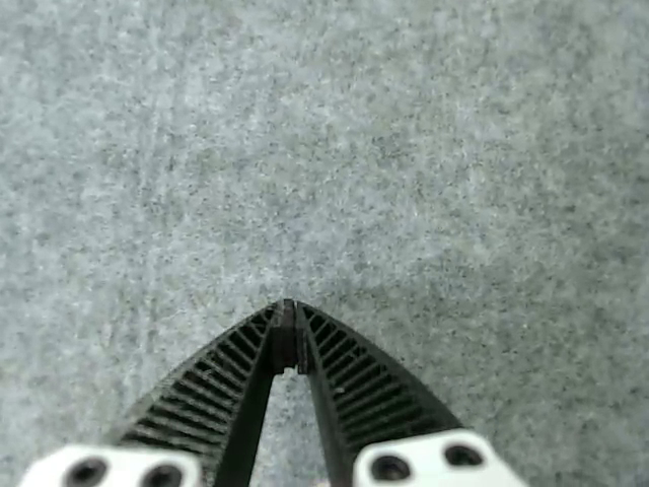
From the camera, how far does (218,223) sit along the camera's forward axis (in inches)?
4.69

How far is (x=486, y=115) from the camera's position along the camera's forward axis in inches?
4.32

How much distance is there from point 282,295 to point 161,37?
3.02 inches

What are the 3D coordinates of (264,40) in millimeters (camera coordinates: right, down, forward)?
(-13, -51, 120)

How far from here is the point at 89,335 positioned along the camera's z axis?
0.124m

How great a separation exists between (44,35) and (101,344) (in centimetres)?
8.9

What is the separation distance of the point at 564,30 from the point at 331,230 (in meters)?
0.072

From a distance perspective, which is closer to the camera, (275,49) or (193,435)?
(193,435)

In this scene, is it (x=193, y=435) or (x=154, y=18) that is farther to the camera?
(x=154, y=18)

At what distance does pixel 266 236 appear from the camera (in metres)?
0.117

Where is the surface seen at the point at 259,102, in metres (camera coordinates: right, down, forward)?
(-0.014, -0.035, 0.119)

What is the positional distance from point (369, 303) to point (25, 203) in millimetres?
99

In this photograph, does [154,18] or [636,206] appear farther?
[154,18]

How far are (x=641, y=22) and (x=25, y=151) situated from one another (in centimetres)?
16.0

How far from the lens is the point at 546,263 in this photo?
10.5 centimetres

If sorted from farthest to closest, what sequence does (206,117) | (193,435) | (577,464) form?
1. (206,117)
2. (577,464)
3. (193,435)

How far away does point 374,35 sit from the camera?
0.116 metres

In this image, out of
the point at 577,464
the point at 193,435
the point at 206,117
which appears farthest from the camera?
the point at 206,117

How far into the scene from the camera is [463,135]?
110 millimetres

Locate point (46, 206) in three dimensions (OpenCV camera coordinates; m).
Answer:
(-0.074, -0.009, 0.128)

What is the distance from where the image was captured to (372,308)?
0.111 meters

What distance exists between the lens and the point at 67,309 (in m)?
0.125

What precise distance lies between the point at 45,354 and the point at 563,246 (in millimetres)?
134
